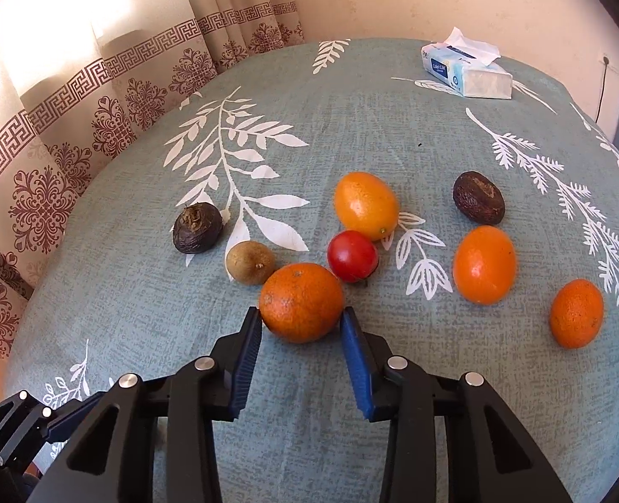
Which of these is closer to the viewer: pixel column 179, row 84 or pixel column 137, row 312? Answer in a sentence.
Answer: Of the two, pixel column 179, row 84 and pixel column 137, row 312, the one nearest the camera is pixel column 137, row 312.
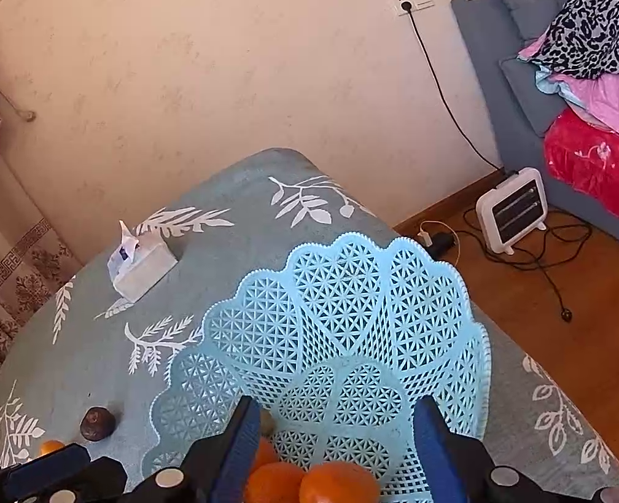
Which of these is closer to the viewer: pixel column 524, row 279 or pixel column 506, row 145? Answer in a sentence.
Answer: Of the two, pixel column 524, row 279 and pixel column 506, row 145, the one nearest the camera is pixel column 524, row 279.
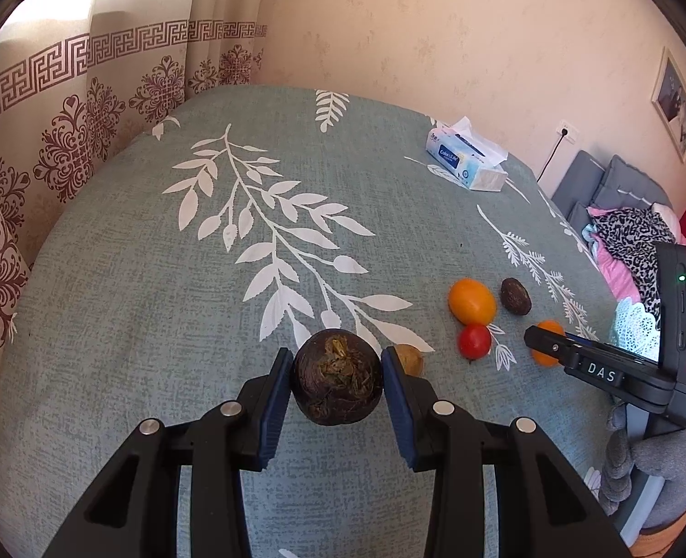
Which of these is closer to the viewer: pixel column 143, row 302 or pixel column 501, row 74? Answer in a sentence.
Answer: Of the two, pixel column 143, row 302 and pixel column 501, row 74, the one nearest the camera is pixel column 143, row 302.
